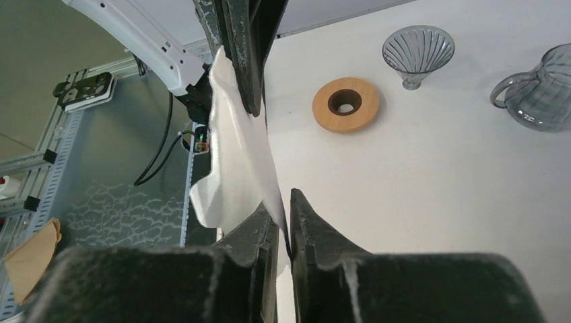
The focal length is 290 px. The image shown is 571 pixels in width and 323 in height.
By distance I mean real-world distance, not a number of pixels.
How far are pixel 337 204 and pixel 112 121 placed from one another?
59.6 cm

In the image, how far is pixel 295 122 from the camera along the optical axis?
0.568 m

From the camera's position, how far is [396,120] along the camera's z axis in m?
0.513

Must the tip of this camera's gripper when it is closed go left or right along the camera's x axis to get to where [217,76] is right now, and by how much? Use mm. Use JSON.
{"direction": "left", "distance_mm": 25}

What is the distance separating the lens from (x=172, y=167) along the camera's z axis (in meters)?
0.593

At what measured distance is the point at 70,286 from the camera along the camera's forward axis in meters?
0.030

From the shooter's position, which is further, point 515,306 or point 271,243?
point 271,243

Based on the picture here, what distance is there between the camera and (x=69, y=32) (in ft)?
3.183

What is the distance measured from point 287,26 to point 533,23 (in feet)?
1.627

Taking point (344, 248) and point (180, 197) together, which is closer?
point (344, 248)

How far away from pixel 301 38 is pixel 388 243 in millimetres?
495

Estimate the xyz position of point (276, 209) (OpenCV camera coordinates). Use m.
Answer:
(-0.004, 0.018, 0.111)

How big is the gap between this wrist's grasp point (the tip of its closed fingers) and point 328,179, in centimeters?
35.2

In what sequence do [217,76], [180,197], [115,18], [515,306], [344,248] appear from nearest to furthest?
[515,306] < [344,248] < [217,76] < [115,18] < [180,197]

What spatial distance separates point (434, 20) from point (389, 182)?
15.07 inches

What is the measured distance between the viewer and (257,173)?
0.118 metres

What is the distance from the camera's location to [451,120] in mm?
486

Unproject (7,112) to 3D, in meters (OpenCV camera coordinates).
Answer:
(-0.843, -0.147, 0.864)

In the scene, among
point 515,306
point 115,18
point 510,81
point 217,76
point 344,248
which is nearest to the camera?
point 515,306

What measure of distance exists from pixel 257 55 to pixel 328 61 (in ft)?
1.733

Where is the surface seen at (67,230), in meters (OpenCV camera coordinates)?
(-0.452, 0.142, 0.590)

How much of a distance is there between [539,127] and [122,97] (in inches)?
34.61

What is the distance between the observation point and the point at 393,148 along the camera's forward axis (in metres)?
0.489

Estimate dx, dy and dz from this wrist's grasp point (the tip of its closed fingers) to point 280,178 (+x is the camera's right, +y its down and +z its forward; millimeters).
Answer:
(-12, 14, 369)

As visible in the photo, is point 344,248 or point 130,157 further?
point 130,157

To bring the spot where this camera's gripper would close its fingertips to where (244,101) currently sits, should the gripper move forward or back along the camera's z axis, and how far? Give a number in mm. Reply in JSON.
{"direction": "back", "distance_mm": 29}

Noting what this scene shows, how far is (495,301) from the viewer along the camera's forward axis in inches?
1.17
